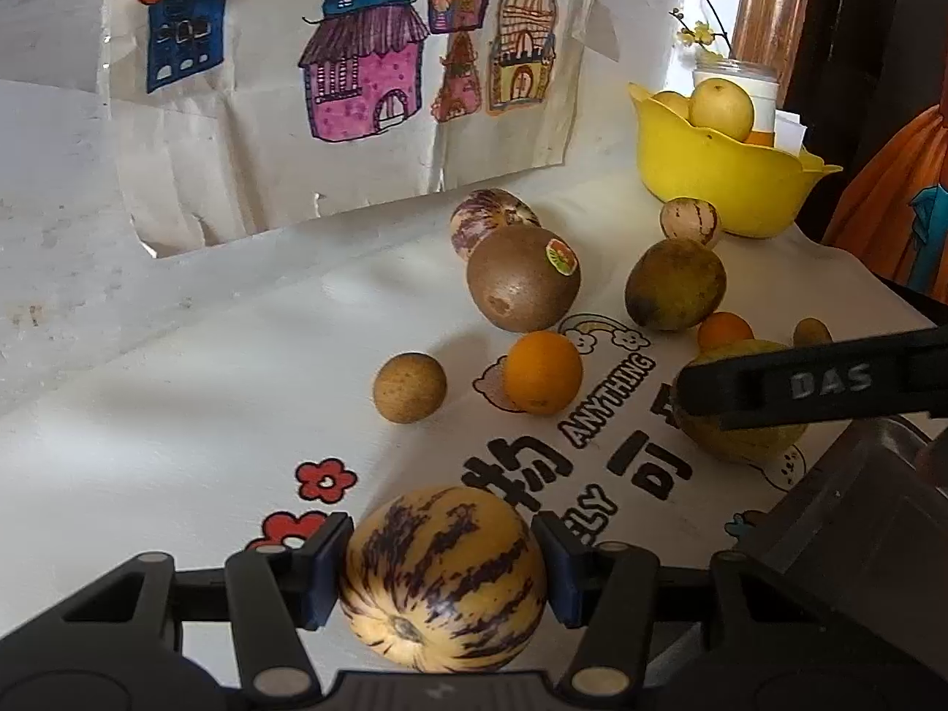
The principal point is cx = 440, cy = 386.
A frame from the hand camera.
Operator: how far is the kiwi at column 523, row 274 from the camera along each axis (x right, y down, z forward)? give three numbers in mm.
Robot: (38, -55, 246)
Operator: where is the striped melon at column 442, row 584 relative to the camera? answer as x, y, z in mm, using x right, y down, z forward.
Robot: (0, 39, 107)
